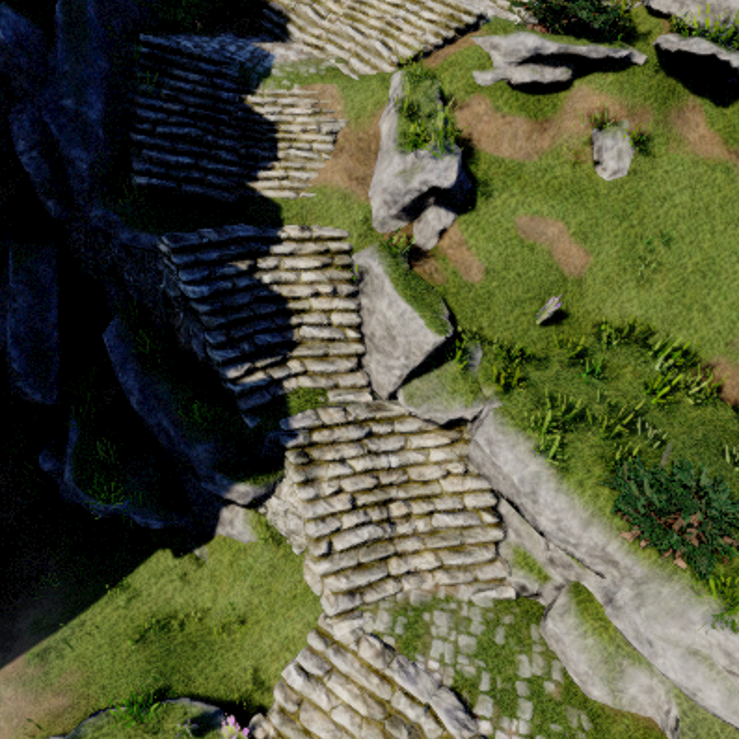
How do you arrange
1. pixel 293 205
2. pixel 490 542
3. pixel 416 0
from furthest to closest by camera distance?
pixel 416 0 > pixel 293 205 > pixel 490 542

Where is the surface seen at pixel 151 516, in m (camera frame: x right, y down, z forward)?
(-4.31, 2.90, 11.44)

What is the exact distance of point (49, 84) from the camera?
1247cm

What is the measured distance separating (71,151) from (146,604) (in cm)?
933

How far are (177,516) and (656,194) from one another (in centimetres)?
1277

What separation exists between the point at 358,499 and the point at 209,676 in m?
4.06

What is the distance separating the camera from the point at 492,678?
9807mm

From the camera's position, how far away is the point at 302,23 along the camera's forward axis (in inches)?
653

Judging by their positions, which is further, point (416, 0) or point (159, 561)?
point (416, 0)

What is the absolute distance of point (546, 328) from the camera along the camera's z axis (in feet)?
43.4

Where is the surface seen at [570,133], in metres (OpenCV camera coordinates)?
(4.66, -5.50, 14.40)

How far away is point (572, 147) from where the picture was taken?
47.3ft

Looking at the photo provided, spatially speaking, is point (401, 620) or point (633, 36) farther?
point (633, 36)

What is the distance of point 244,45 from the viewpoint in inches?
598

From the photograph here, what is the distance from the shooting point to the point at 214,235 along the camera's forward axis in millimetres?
11891

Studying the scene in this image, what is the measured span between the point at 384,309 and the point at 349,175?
3480 millimetres

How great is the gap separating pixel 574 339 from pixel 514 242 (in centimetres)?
260

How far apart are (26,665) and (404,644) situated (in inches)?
280

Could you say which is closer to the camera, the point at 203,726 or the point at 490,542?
the point at 203,726

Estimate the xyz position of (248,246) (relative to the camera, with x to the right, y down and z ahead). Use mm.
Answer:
(-2532, -2530, 12357)

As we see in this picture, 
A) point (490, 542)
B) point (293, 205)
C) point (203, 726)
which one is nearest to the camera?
point (203, 726)

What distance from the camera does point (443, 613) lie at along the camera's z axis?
1057cm

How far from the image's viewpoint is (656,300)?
13606mm
